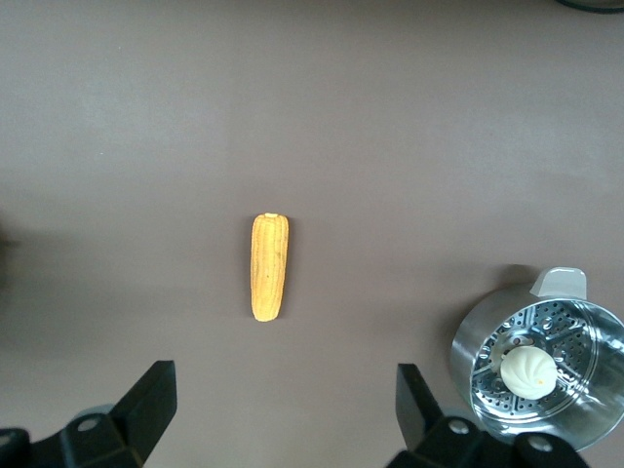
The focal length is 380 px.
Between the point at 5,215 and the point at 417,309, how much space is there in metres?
0.627

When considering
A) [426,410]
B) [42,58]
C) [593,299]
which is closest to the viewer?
[426,410]

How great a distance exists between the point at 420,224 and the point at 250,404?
387 mm

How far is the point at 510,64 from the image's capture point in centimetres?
52.5

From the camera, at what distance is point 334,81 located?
0.525 meters

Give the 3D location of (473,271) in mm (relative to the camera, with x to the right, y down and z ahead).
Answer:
(241, 55, 570)

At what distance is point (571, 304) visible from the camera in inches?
22.54

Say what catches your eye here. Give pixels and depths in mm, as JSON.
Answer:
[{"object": "white bun", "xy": [527, 370], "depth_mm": 556}]

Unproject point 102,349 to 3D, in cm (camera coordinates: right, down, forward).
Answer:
(-32.8, 17.7, 57.9)

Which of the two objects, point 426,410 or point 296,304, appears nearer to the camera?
point 426,410

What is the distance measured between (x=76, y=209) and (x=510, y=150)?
0.637 metres

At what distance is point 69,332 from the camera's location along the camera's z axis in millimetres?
574

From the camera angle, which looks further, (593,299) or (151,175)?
(593,299)

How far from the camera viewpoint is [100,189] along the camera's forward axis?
0.543m

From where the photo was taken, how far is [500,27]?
51.7cm

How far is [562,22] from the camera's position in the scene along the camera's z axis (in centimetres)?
51.8

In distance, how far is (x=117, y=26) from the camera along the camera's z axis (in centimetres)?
50.9

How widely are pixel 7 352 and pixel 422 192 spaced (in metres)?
0.677
